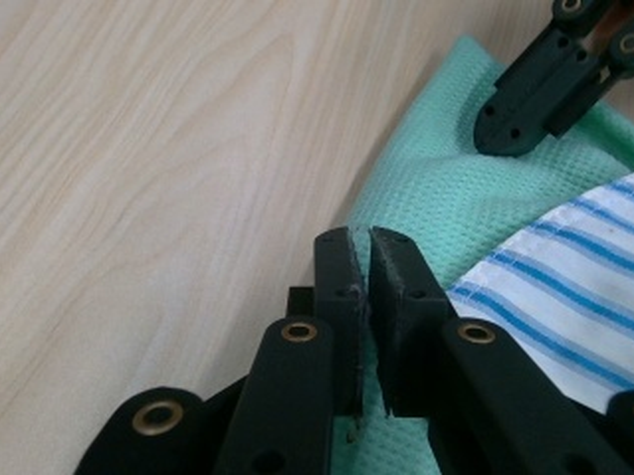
- How far does the surface at (x=12, y=117) lie from the point of view of this shot?
- The range from the camera to the surface at (x=12, y=117) is 16.6 cm.
- Please report the distance between the lens and the surface at (x=64, y=424).
- Looking through the camera, the surface at (x=64, y=424) is about 12.3 cm away.
- Tell me how far into the scene the surface at (x=581, y=274) sits, measured from the camera.
- The range from the camera to the surface at (x=581, y=274) is 10.0 cm.
- Please report the distance between the lens and the surface at (x=197, y=301).
- The depth of the surface at (x=197, y=301) is 13.9 cm.
- Could you work out the distance between the surface at (x=197, y=301) and the surface at (x=308, y=353)?
- The surface at (x=308, y=353) lies at a distance from the surface at (x=197, y=301) of about 8.2 cm.
- Is distance camera to the surface at (x=502, y=242) smaller than 20 cm? Answer yes or no.
- Yes
- Along the optical axis, what's the offset from the surface at (x=308, y=353) to the surface at (x=421, y=86)?
- The extra depth of the surface at (x=421, y=86) over the surface at (x=308, y=353) is 11.3 cm.
